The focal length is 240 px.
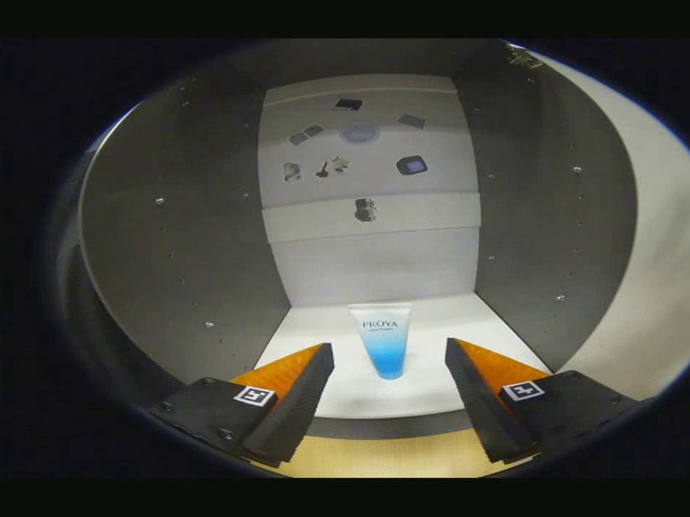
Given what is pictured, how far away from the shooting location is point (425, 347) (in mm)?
264

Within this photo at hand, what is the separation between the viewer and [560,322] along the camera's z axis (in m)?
0.150

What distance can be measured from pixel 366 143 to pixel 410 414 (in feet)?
1.369

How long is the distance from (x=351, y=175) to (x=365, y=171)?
0.074 ft

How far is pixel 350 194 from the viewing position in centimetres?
36.6

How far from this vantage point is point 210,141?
240 mm

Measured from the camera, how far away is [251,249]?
1.142 feet

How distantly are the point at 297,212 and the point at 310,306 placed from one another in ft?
0.644

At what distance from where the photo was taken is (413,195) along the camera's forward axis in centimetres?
35.3

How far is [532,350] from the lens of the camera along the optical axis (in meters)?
0.195

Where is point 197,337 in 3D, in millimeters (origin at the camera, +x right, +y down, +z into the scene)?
(-166, 94, 206)

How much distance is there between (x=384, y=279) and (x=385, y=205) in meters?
0.146

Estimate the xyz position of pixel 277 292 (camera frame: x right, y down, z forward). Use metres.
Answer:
(-0.122, 0.067, 0.402)

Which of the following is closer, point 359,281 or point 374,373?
point 374,373

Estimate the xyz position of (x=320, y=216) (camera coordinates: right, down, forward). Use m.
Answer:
(-0.041, -0.079, 0.383)

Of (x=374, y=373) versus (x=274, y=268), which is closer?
(x=374, y=373)

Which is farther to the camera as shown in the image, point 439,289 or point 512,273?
point 439,289

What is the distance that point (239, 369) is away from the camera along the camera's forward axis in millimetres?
255

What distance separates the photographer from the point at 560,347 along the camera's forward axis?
0.473 ft

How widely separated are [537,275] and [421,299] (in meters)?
0.223
